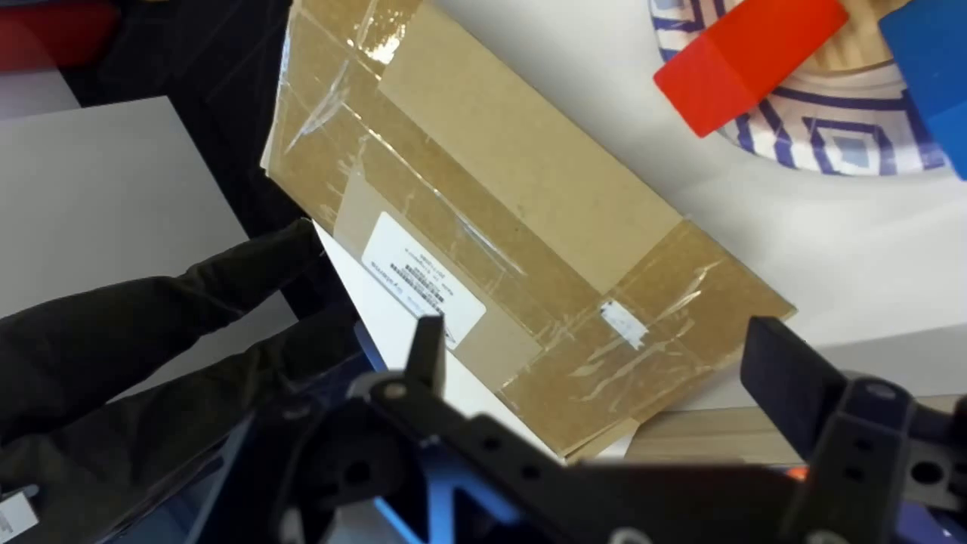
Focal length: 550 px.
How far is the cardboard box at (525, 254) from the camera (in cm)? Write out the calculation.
True size ≈ 24.6 cm
Endpoints: (284, 51), (686, 390)
Size in the image = √((686 − 284)² + (390 − 51)²) = 526 px
Depth = focal length × true size / size in the image = 550 × 24.6 / 526 = 25.7 cm
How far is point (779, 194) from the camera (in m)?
0.25
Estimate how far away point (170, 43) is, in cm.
158.7
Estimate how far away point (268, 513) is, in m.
0.08
